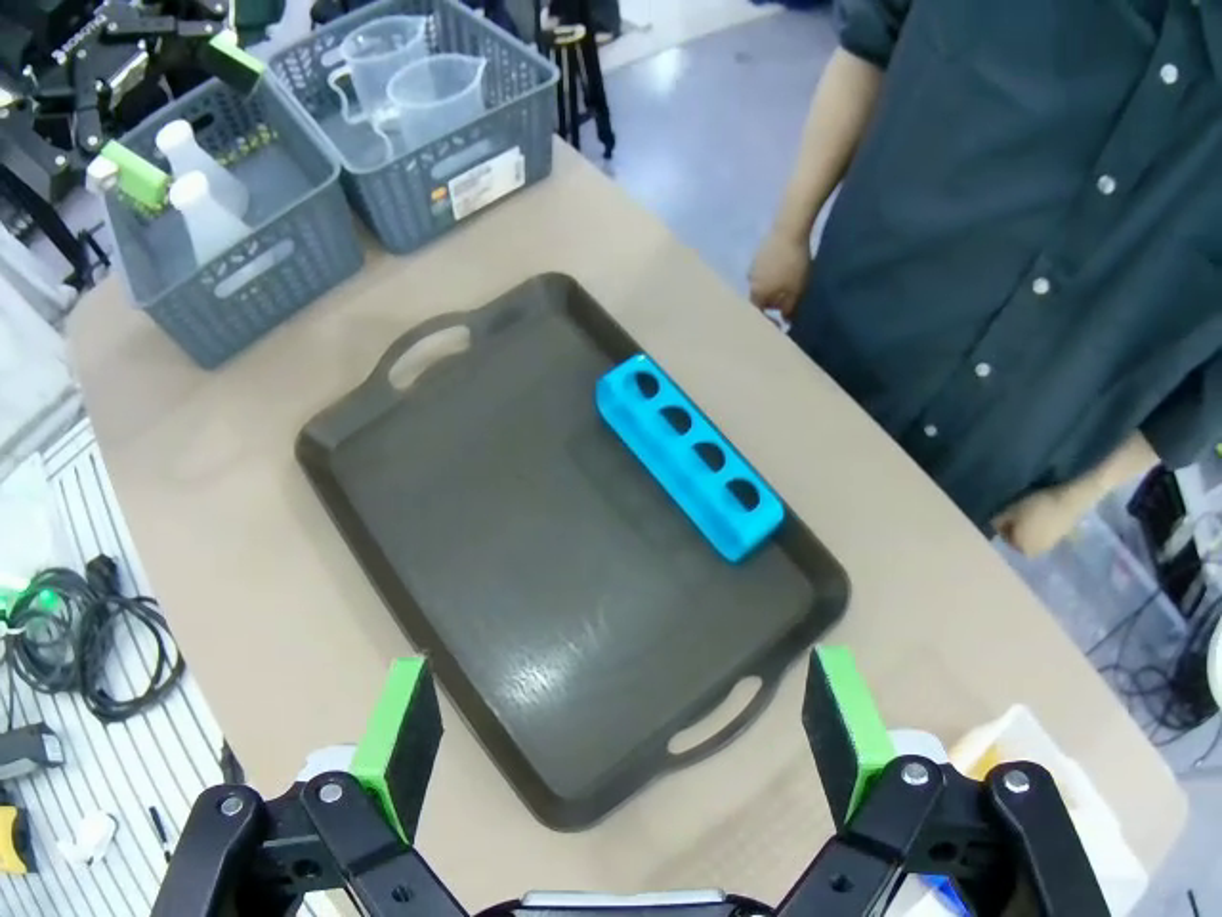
Operator: Length of the small blue tube rack? Give it in cm. Just the number.
Robot: 17.1
